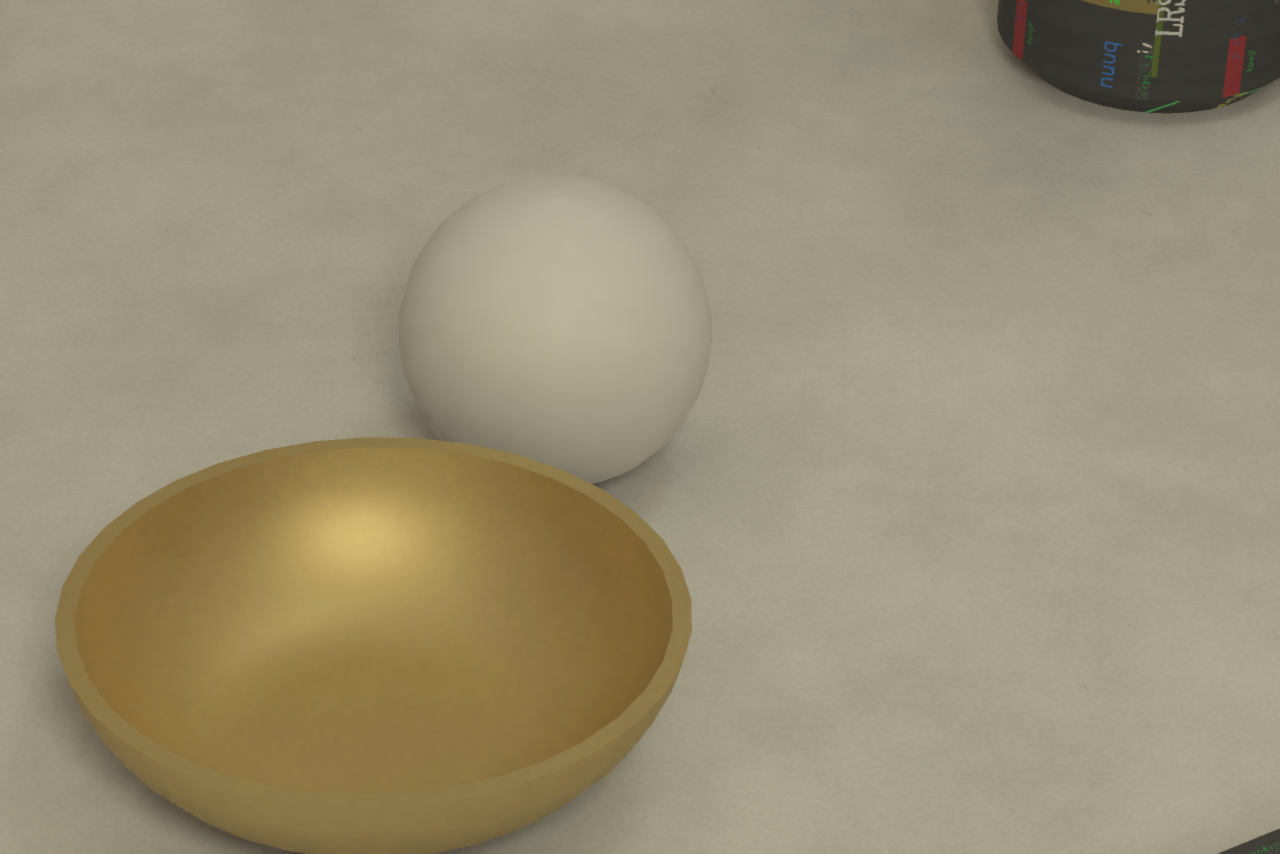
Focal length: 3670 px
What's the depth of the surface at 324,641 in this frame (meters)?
The depth is 0.600 m.
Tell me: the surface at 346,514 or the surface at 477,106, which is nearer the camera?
Closer: the surface at 346,514
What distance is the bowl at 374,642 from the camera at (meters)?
That's 0.601 m.
